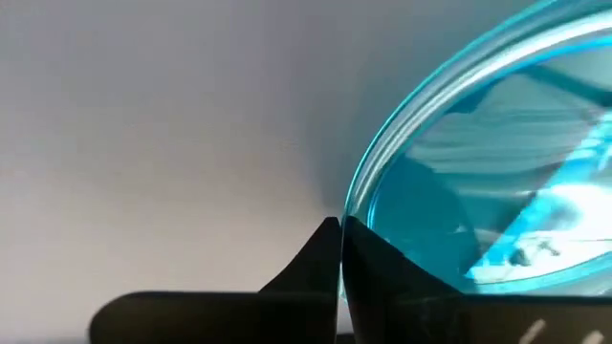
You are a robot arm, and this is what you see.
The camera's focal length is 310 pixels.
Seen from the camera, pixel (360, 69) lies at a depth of eight centimetres.
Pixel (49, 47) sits seven centimetres from the camera.
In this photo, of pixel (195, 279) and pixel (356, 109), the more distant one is pixel (195, 279).
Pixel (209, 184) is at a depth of ten centimetres.
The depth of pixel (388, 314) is six centimetres.
